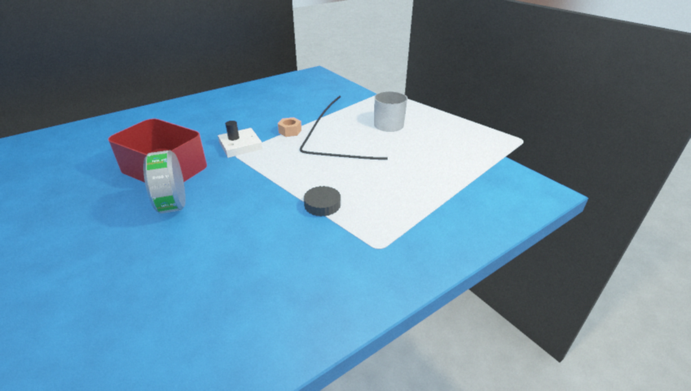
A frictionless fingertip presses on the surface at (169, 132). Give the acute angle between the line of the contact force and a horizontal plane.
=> around 0°
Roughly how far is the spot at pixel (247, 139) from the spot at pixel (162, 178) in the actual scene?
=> around 0.220 meters
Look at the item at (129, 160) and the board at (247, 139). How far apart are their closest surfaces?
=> around 0.037 meters
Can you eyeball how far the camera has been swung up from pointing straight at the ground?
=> around 54°
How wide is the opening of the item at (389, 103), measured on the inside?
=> around 0.060 meters
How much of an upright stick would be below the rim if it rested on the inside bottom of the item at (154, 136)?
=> around 0.057 meters
